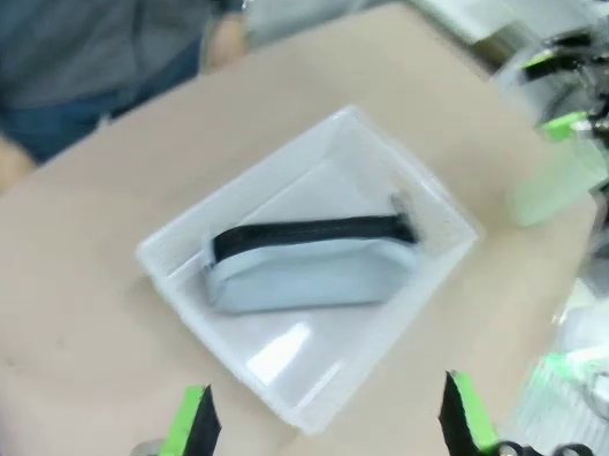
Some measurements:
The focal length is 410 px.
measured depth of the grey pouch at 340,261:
38.1 cm
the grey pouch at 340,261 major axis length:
19.6 cm
